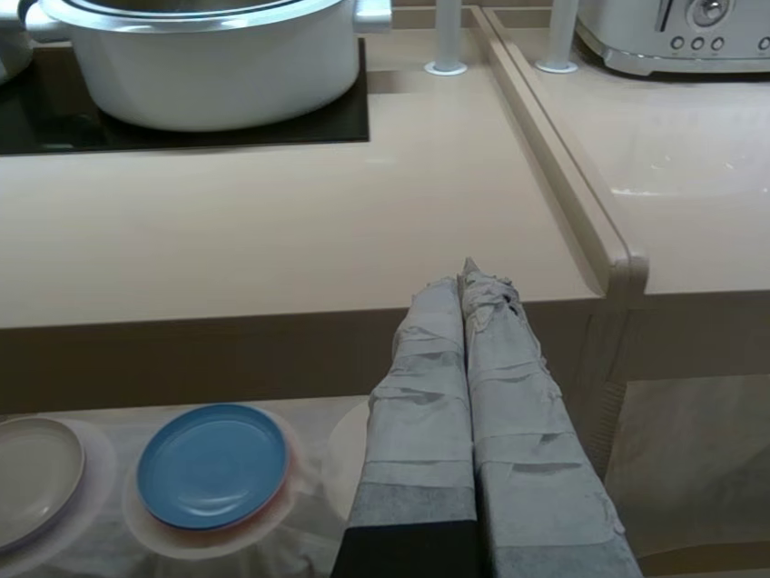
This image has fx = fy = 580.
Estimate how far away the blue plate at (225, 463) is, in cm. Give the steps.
True span ≈ 19.2 cm
Edges: (138, 488), (286, 446)
Apparent span = √((286 - 138)² + (488 - 446)²) = 154 px
Distance from the camera = focal length × true span / apparent span = 580 × 19.2 / 154 = 72.3 cm
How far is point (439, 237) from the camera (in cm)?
46.5
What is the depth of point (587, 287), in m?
0.415
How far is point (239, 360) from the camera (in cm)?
42.4
